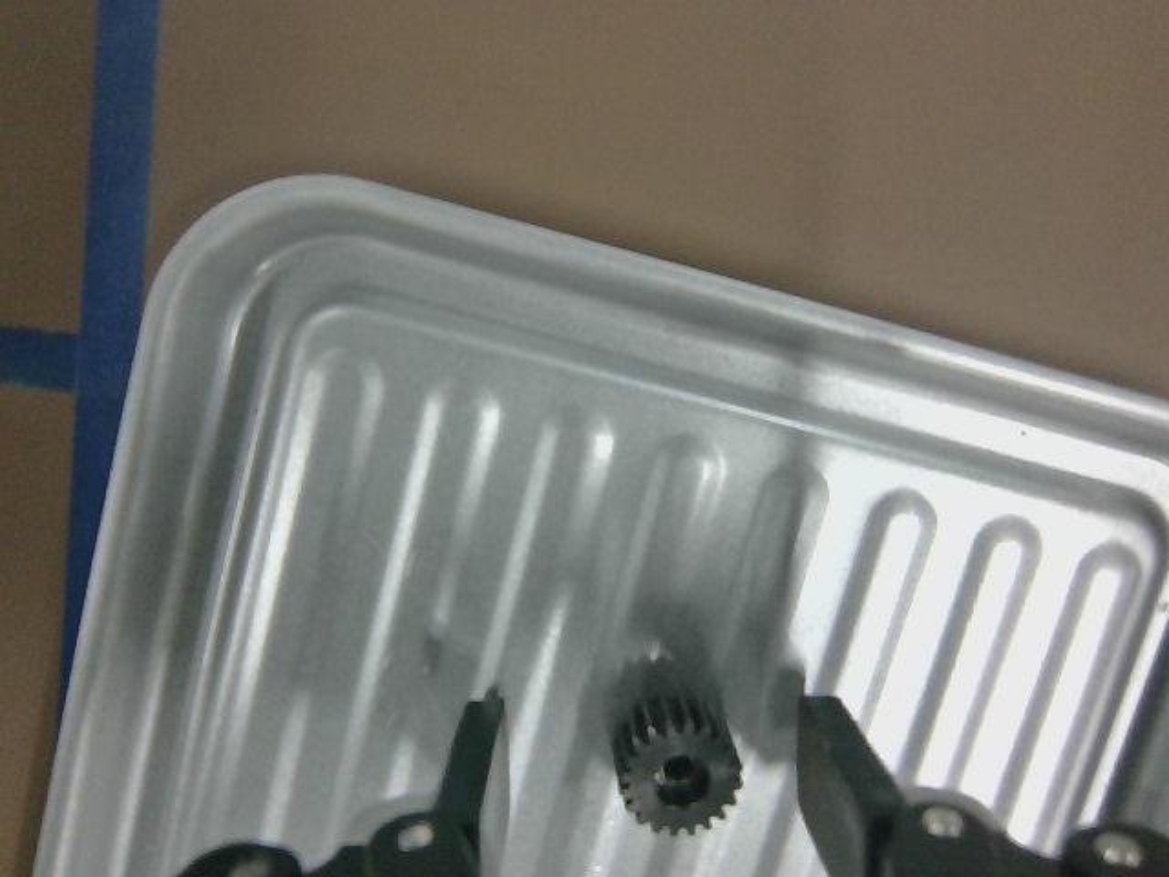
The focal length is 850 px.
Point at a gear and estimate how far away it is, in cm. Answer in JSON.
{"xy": [680, 771], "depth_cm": 15.0}
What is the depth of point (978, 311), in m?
0.153
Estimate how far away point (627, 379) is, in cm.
14.9
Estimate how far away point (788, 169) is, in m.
0.148
